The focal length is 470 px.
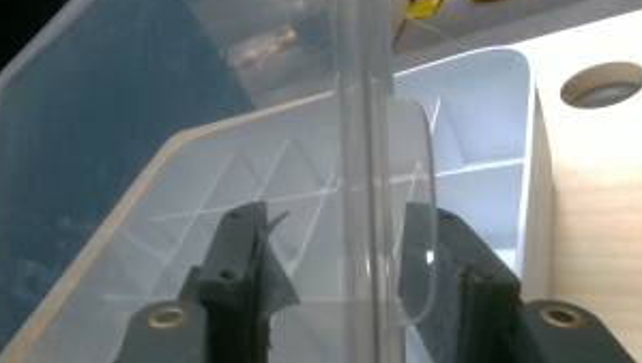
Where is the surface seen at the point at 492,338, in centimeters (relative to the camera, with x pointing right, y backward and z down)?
(2.8, -7.6, 2.5)

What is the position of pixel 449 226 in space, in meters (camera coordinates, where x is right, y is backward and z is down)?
(0.025, -0.091, 0.009)

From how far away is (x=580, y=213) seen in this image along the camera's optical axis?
0.269m

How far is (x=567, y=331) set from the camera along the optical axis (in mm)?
68

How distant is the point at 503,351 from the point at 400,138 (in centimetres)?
3.8

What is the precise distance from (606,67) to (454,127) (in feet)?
0.397

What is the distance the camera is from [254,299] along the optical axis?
3.04 inches

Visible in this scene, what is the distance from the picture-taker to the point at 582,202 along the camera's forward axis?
273 millimetres

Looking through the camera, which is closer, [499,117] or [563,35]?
[499,117]

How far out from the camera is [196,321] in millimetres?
66

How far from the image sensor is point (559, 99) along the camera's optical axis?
0.344 metres

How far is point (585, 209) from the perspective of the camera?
270mm

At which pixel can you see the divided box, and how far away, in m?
(482, 144), 0.332 m

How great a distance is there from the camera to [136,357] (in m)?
0.059

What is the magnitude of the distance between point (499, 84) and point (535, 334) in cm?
26.4

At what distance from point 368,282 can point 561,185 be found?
25.1 cm

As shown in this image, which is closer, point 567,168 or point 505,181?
point 505,181

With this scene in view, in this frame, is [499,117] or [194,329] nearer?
[194,329]
